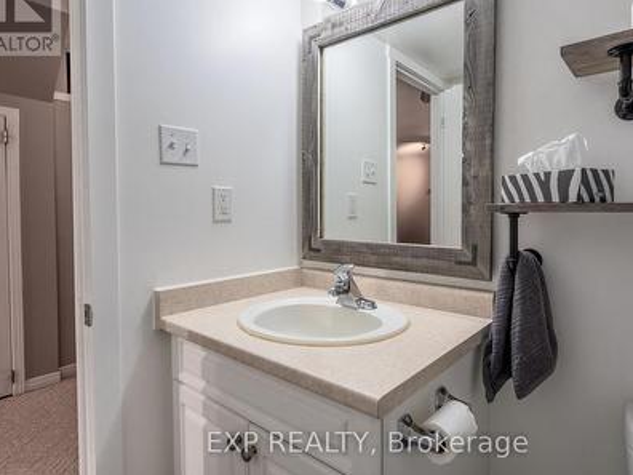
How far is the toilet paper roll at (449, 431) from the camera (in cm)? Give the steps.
Edges: (428, 456), (473, 413)
True span ≈ 12.9 cm
Span in the image = √((473 - 428)² + (456 - 413)²) = 62 px
Focal length ≈ 370 px
Depth = focal length × true span / span in the image = 370 × 12.9 / 62 = 77.0 cm
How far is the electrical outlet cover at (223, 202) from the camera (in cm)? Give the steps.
Edges: (222, 185), (222, 223)
True span ≈ 13.7 cm
Span in the image = 223 - 185 = 38 px
Depth = focal length × true span / span in the image = 370 × 13.7 / 38 = 133.4 cm
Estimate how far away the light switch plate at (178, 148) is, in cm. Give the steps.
Edges: (178, 126), (178, 165)
True span ≈ 12.8 cm
Span in the image = 165 - 126 = 39 px
Depth = focal length × true span / span in the image = 370 × 12.8 / 39 = 121.4 cm
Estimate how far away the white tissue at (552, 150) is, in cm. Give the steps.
Edges: (517, 160), (588, 148)
True span ≈ 17.2 cm
Span in the image = √((588 - 517)² + (160 - 148)²) = 72 px
Depth = focal length × true span / span in the image = 370 × 17.2 / 72 = 88.4 cm
